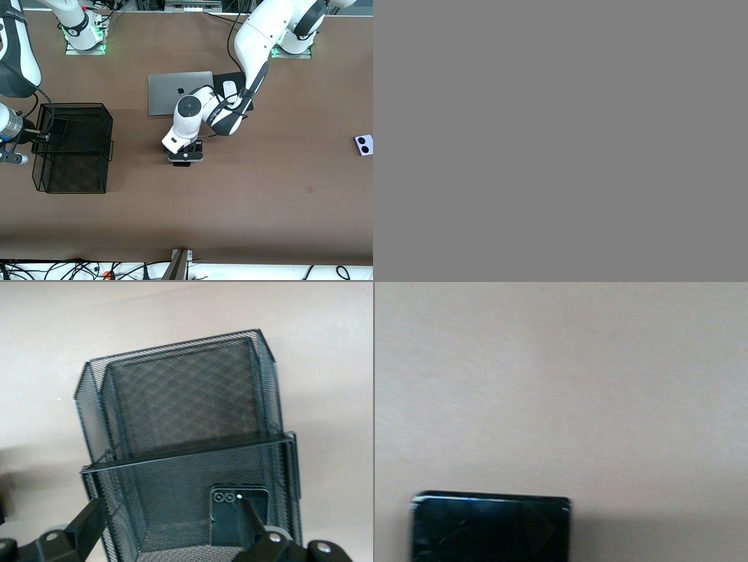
How far off is the point at 732,353 from whoever took this picture? I need it in meters. Use a full sentence.
The depth of the point at 732,353 is 0.212 metres.
The point at 420,501 or the point at 427,387: which one is nearer the camera? Use a full sentence.
Between the point at 420,501 and the point at 427,387, the one closer to the camera is the point at 420,501.
How far away does the point at 375,530 sit from the point where this was shot? I need it in meters. Use a full sentence.
The point at 375,530 is at a depth of 0.169 metres.
Roughly how far is the point at 732,353 from the point at 420,501 in the actual scene? I need it in meters. Use a full sentence.
From the point at 732,353 to the point at 420,501 it is 0.166 metres.
